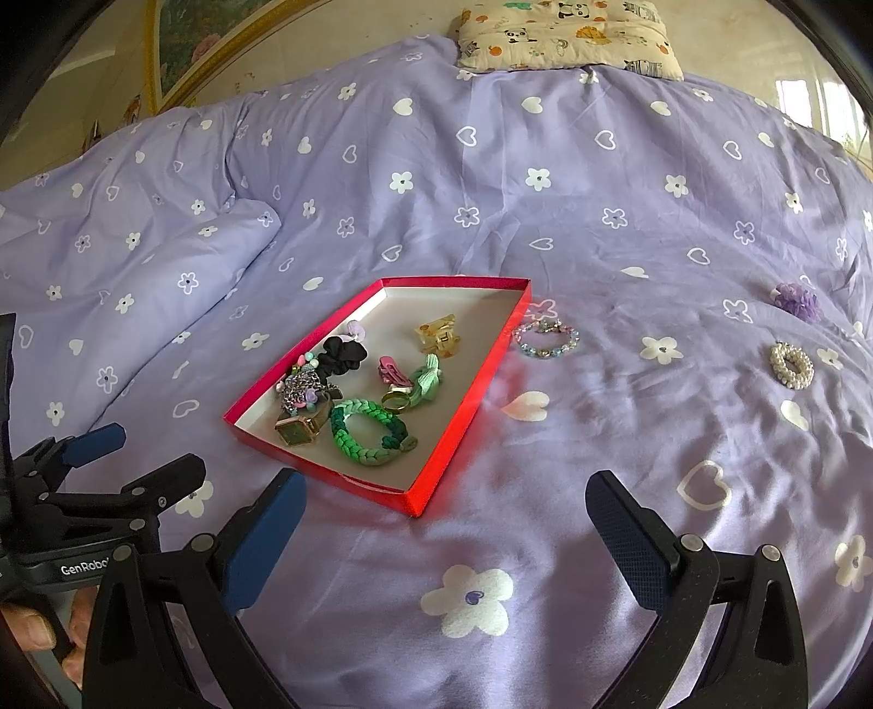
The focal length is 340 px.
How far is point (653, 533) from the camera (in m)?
0.065
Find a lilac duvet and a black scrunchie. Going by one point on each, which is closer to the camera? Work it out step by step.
Lilac duvet: at (165, 264), depth ≈ 45.6 cm
Black scrunchie: at (341, 355), depth ≈ 29.9 cm
Depths: 29.9 < 45.6
Closer: black scrunchie
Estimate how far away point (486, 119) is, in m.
0.451
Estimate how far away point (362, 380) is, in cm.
31.2
